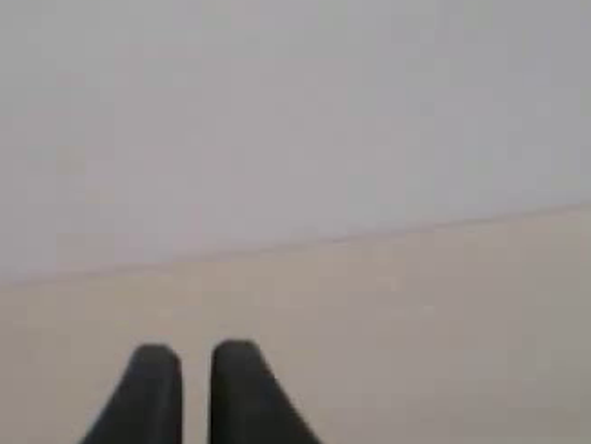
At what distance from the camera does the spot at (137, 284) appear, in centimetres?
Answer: 71.0 cm
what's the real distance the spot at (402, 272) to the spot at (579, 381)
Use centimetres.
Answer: 16.9 cm
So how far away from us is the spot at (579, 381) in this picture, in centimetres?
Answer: 51.2 cm
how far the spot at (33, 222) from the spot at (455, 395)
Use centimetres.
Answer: 37.0 cm
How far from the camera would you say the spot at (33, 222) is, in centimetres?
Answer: 71.2 cm
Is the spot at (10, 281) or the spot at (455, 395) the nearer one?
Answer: the spot at (455, 395)
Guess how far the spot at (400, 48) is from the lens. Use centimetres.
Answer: 64.2 cm
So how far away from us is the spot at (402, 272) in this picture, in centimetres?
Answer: 65.5 cm
